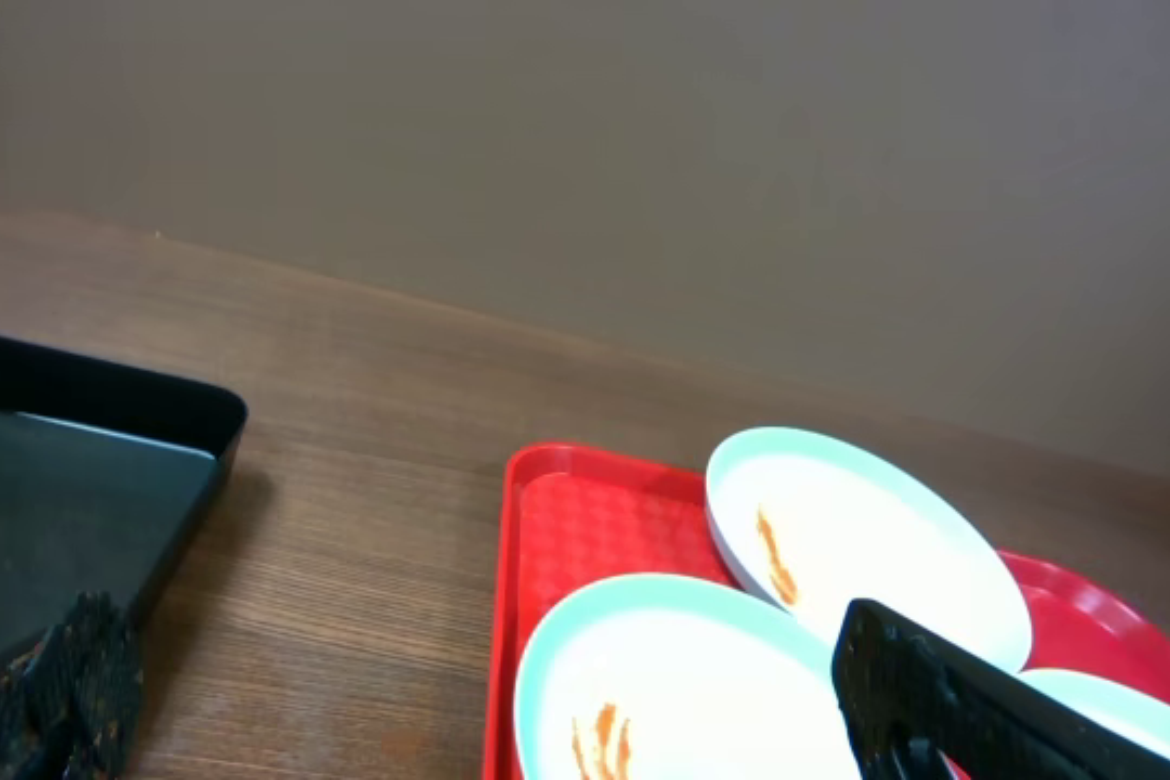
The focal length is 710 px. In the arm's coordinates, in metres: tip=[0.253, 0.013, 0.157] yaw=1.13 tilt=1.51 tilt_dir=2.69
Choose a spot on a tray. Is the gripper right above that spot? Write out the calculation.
Tray: at (568, 521)
Spot straight below the gripper: below the image
Gap right in the image ≈ 0.087 m
Gap up in the image ≈ 0.241 m
Image right, in the arm's axes = (cos(yaw), sin(yaw)) = (cos(1.13), sin(1.13)) = (0.427, 0.904)
Image up, in the arm's axes = (-sin(yaw), cos(yaw)) = (-0.904, 0.427)
Move = gap right · image right + gap up · image up = 0.087 · (0.427, 0.904) + 0.241 · (-0.904, 0.427) = (-0.181, 0.182) m
New position = tip + move = (0.253, 0.013) + (-0.181, 0.182) = (0.072, 0.195) m
Distance to move = √((-0.181)² + 0.182²) = 0.257 m
Lined up (within 0.02 m)? 0.257 ≥ 0.02, so no
